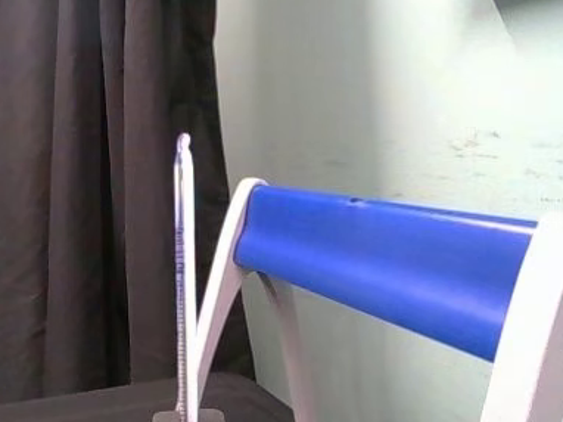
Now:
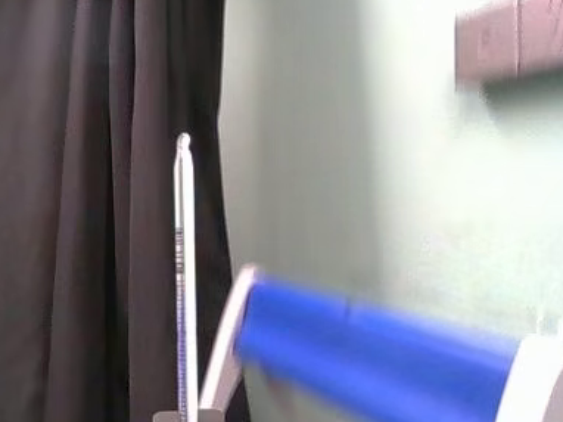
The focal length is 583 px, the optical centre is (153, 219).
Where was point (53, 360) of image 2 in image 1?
[52, 291]
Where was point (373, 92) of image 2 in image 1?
[376, 4]
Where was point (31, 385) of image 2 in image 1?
[31, 318]
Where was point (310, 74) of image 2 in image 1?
out of view
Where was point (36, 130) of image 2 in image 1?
[25, 58]
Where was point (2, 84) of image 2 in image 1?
out of view
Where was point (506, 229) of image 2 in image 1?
[513, 139]
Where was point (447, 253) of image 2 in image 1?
[450, 167]
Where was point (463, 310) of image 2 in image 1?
hidden
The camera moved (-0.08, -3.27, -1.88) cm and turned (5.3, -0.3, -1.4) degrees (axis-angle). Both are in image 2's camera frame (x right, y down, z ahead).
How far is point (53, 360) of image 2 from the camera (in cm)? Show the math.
In image 1: (52, 291)
Lens distortion: small
Corrected for the turn = (52, 291) rotated by (-5.3, 0.3, 1.4) degrees = (51, 344)
Disparity in y = 344 - 360 = -16 px
Pixels from centre = 344 - 219 = 125 px
Depth = (focal length · move down - pixels from centre · move ahead) / disparity = (583 · (-3.27) - 125 · (-1.88)) / (-16) = (-1906.41 - (-235)) / (-16) = -1671.41 / (-16) = 104.5 cm
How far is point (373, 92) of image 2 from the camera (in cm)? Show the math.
In image 1: (376, 4)
Lens distortion: small
Corrected for the turn = (376, 4) rotated by (-5.3, 0.3, 1.4) degrees = (377, 68)
Disparity in y = 68 - 92 = -24 px
Pixels from centre = 68 - 219 = -151 px
Depth = (focal length · move down - pixels from centre · move ahead) / disparity = (583 · (-3.27) - (-151) · (-1.88)) / (-24) = (-1906.41 - 283.88) / (-24) = -2190.29 / (-24) = 91.3 cm
